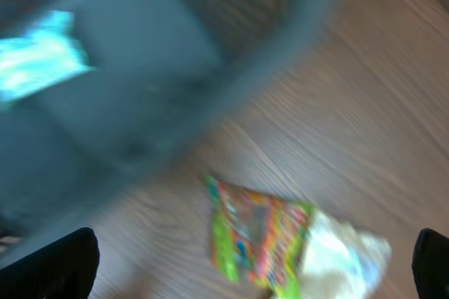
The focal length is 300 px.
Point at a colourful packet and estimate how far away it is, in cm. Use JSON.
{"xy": [261, 223], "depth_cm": 40.1}
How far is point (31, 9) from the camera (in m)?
0.39
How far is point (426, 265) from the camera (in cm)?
8.0
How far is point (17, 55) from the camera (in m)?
0.37
